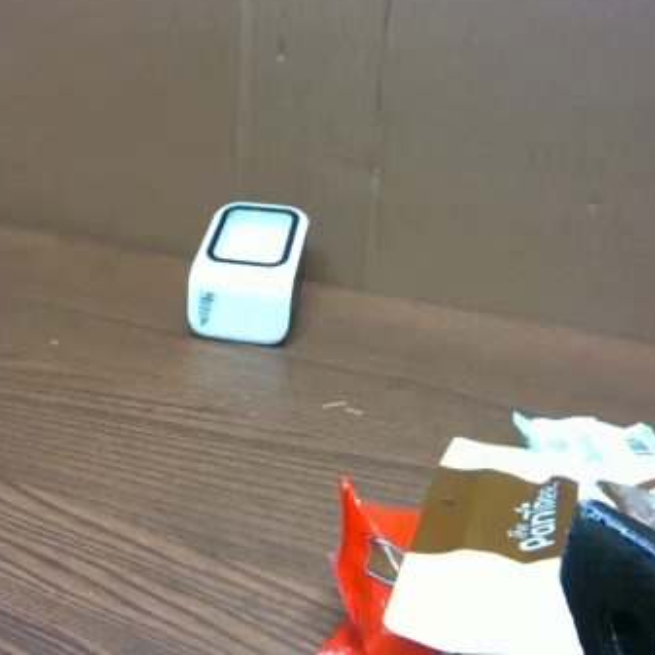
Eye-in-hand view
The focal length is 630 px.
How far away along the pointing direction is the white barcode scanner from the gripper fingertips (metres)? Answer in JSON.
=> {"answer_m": 0.425}
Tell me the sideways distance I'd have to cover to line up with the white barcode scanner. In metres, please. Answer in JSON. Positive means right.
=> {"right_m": -0.011}
